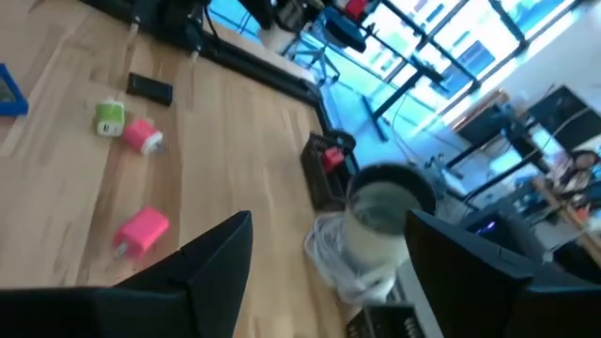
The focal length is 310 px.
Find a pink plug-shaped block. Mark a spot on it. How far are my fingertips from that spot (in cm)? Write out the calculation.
Where the fingertips would meet: pixel (336, 220), depth ≈ 10.9 cm
Pink plug-shaped block: pixel (146, 225), depth ≈ 30.0 cm
Ahead = object depth - fingertip depth = 30.0 - 10.9 = 19.1 cm
Right of the fingertips ≈ -16.9 cm
Down from the fingertips ≈ 3.8 cm
Total distance = √(ahead² + right² + down²) = √(19.1² + (-16.9)² + 3.8²) = 25.8 cm
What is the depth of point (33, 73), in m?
0.360
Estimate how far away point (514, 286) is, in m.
0.059
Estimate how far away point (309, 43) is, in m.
3.362
